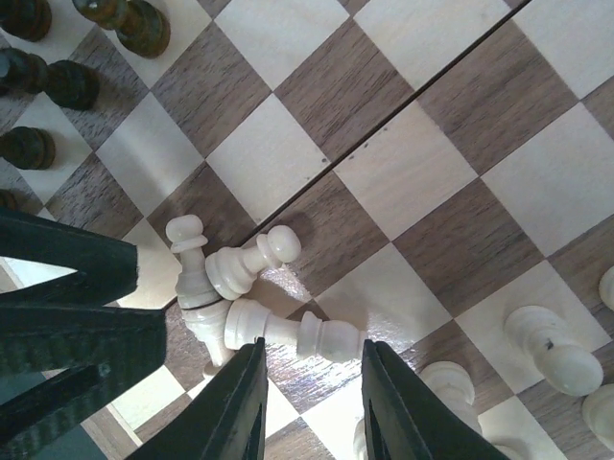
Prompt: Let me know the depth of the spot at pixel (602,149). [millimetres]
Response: 97 mm

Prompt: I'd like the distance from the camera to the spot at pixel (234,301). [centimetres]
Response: 11.5 cm

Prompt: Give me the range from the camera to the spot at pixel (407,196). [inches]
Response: 4.3 in

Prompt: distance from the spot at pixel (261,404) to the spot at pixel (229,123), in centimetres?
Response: 8.2 cm

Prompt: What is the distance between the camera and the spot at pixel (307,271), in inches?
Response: 4.7 in

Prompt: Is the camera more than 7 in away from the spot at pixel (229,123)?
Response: no

